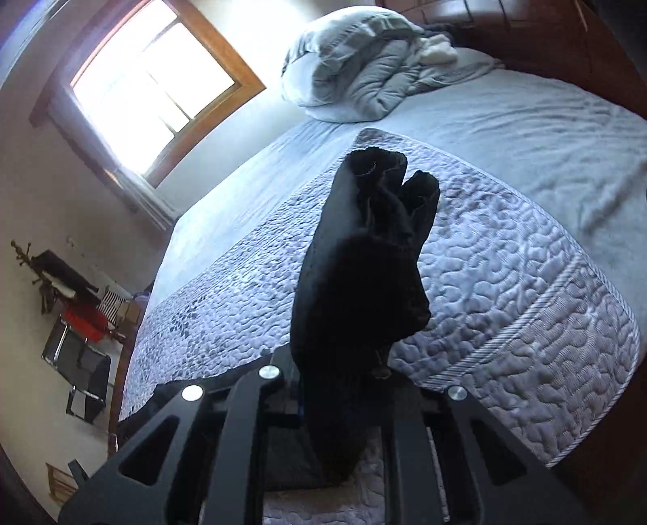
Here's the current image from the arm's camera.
distance from camera to the spot at pixel column 311, row 234 - 538 mm
camera range to the spot at pixel column 403, row 445 - 47 mm
closer to viewer the spot at pixel column 177, row 130 vs the spot at pixel column 122, row 253 - The spot at pixel column 177, row 130
the spot at pixel column 455, row 288/the spot at pixel column 327, row 60 closer to camera - The spot at pixel column 455, row 288
